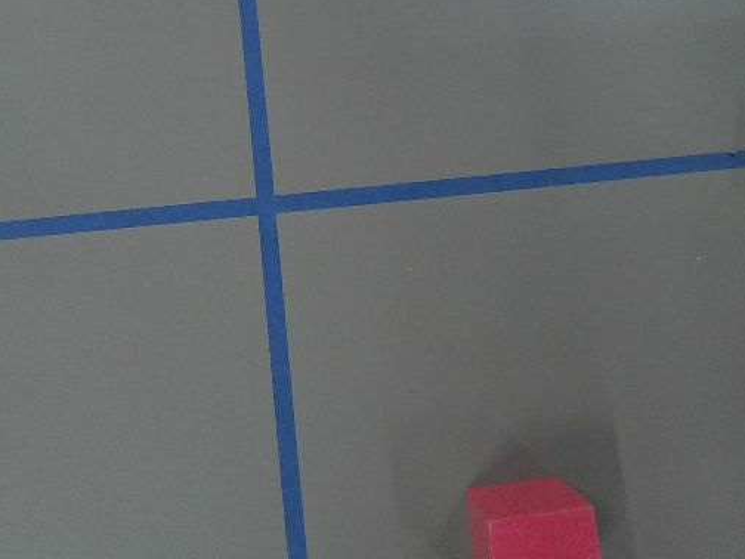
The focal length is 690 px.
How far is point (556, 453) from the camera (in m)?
0.369
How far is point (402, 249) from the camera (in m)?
0.377
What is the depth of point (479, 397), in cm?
37.0
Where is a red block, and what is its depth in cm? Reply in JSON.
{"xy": [535, 518], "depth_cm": 31.5}
